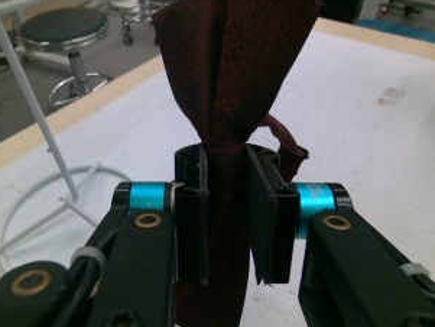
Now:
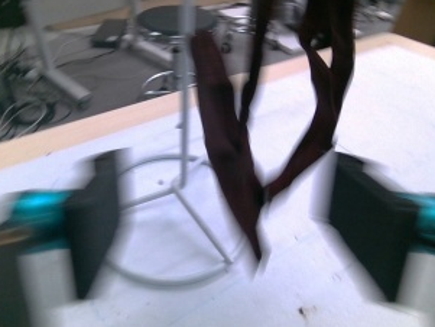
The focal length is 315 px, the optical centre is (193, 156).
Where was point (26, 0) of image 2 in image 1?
out of view
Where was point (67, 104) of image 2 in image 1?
out of view
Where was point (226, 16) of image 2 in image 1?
[118, 7]
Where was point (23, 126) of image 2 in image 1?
out of view
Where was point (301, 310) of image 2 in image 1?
hidden
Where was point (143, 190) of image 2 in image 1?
[42, 212]
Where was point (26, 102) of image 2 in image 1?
out of view
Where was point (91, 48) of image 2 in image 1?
out of view
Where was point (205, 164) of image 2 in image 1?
[100, 170]
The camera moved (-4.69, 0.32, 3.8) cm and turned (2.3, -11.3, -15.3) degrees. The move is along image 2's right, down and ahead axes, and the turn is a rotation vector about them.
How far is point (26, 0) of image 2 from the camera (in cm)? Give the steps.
In image 1: out of view, so can't triangulate
Depth ~ 145.5 cm
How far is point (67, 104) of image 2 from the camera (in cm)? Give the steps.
In image 1: out of view, so can't triangulate
Depth ~ 159.8 cm
